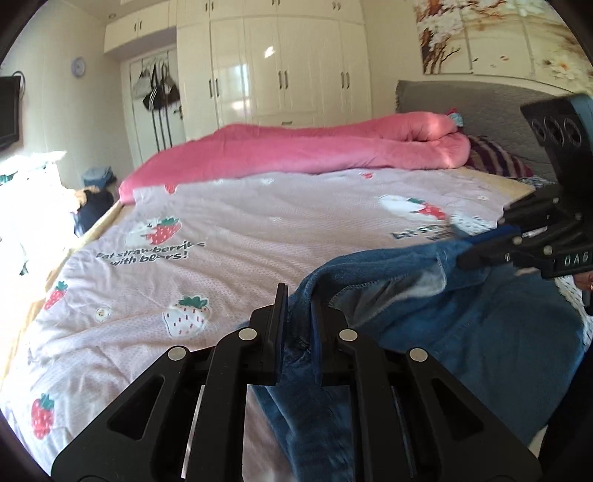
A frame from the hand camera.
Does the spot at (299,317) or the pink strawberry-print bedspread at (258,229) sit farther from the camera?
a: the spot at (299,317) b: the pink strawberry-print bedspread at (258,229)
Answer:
b
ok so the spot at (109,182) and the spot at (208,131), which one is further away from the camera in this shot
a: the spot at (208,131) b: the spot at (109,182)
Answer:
a
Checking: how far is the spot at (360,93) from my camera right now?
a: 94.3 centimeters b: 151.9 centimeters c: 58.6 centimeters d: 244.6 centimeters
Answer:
d
